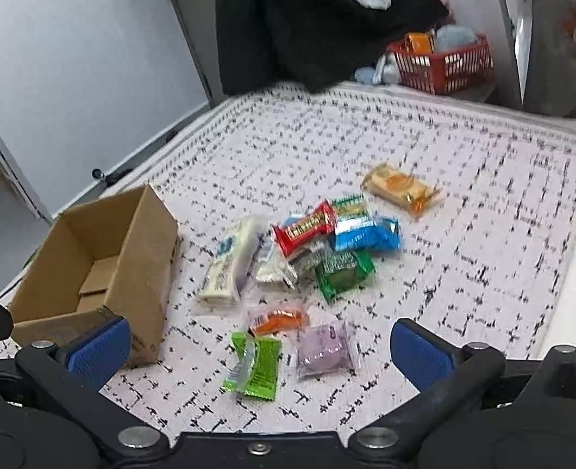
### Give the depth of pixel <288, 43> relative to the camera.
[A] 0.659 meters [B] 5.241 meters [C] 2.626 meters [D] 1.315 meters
A

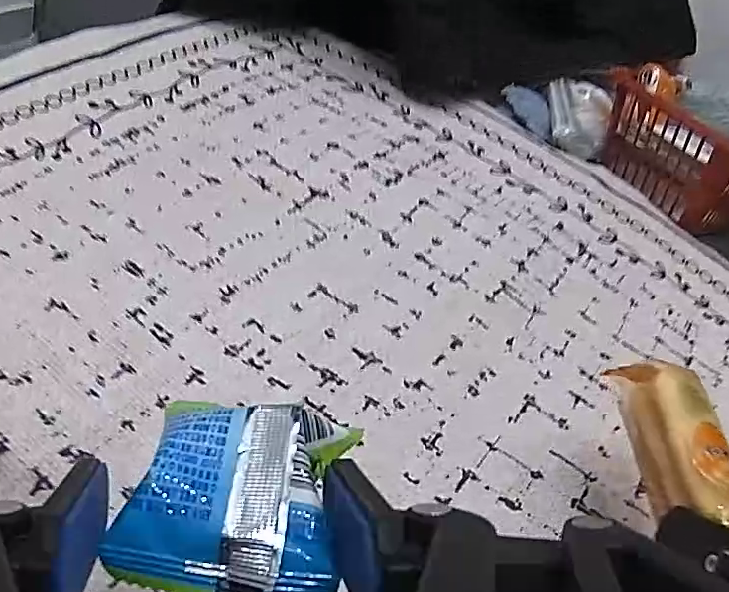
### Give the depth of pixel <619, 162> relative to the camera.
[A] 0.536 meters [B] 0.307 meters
A

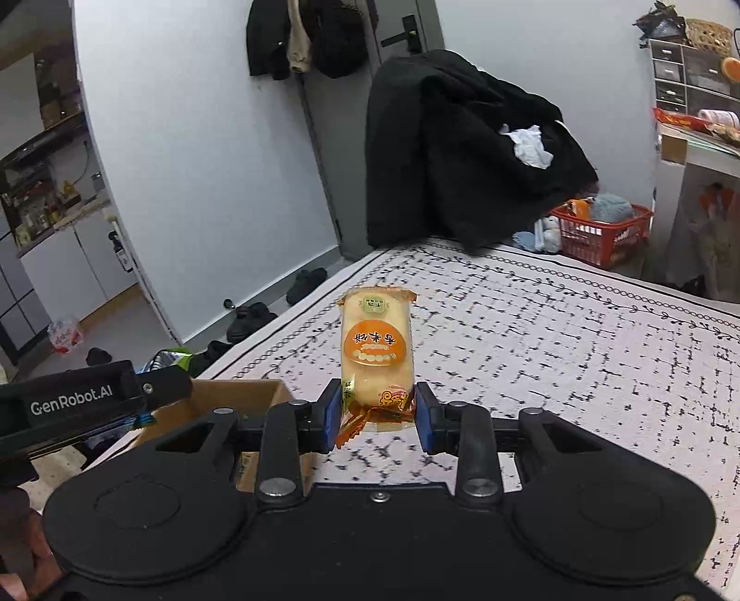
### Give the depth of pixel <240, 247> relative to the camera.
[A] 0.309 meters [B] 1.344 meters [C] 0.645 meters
B

